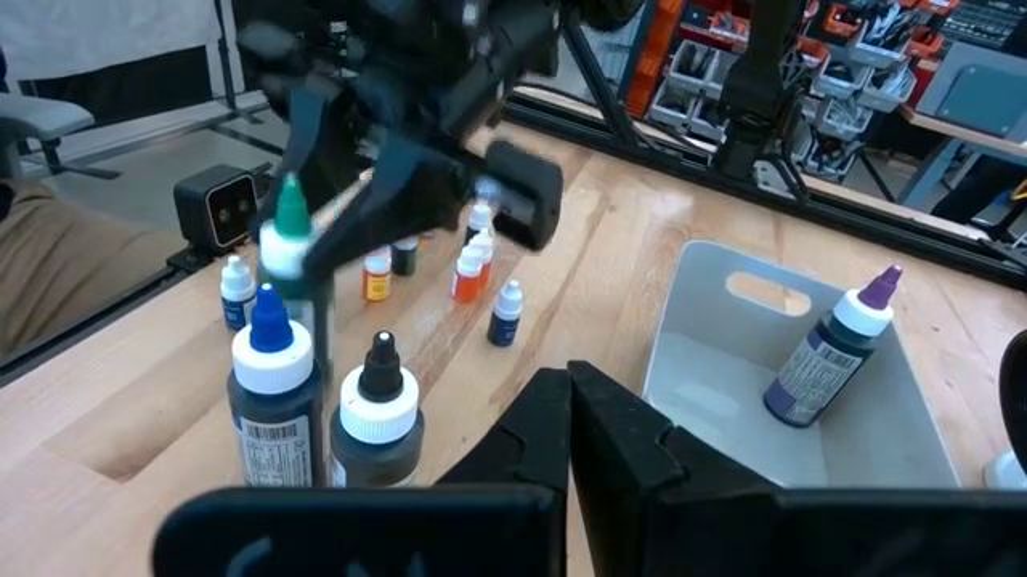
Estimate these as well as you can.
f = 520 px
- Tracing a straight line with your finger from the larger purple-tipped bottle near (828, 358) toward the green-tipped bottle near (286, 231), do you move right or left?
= left
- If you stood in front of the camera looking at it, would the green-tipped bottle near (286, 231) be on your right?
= yes
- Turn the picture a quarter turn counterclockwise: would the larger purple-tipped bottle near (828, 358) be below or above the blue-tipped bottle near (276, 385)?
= above
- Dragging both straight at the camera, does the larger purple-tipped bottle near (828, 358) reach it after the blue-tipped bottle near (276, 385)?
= yes
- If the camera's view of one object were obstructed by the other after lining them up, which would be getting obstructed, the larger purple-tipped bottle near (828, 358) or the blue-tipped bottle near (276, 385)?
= the larger purple-tipped bottle
